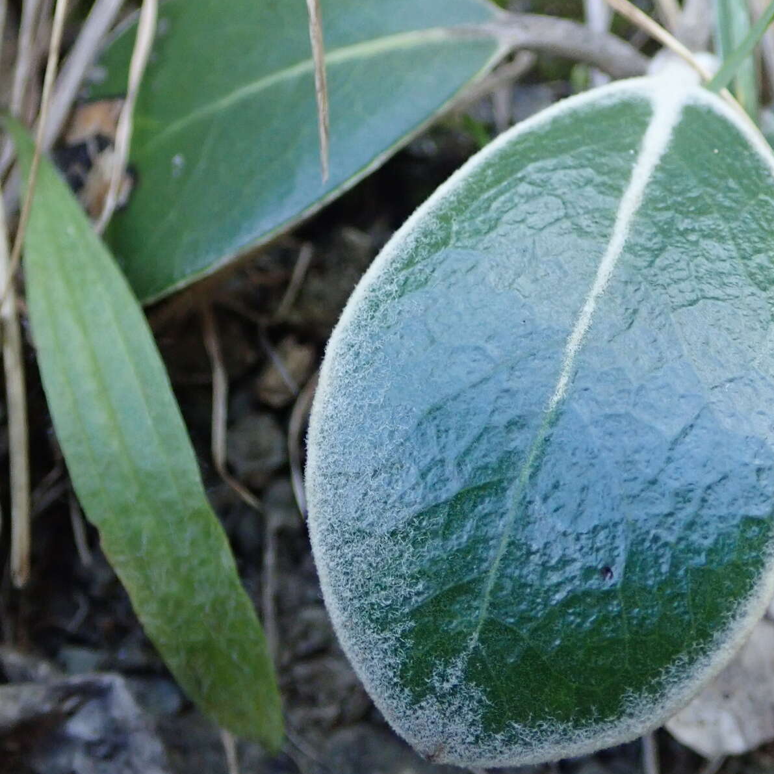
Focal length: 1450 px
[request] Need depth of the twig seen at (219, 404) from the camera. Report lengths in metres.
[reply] I'd estimate 0.208 metres.
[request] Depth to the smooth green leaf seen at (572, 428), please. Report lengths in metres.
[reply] About 0.152 metres from the camera.
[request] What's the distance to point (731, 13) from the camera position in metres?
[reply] 0.199 metres, roughly.
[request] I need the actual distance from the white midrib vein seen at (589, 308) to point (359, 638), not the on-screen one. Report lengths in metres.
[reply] Somewhere around 0.042 metres.
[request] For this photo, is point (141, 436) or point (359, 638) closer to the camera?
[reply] I'd say point (359, 638).
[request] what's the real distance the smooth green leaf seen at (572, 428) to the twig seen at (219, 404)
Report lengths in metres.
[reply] I'd say 0.073 metres.
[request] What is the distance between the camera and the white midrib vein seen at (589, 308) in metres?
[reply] Maybe 0.157 metres.
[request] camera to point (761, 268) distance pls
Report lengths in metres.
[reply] Its depth is about 0.161 metres.
